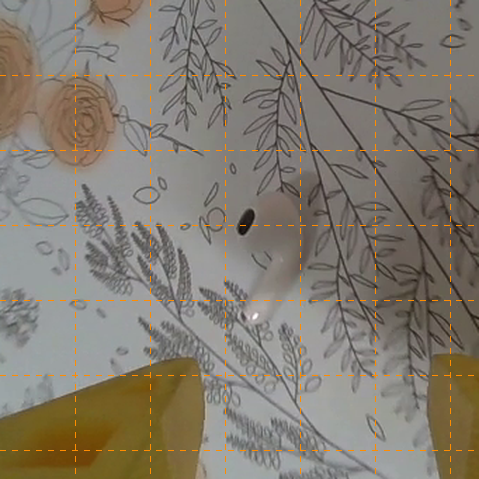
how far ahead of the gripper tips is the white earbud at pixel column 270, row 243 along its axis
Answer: 45 millimetres
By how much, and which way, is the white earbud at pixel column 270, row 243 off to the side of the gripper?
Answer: 10 millimetres to the left
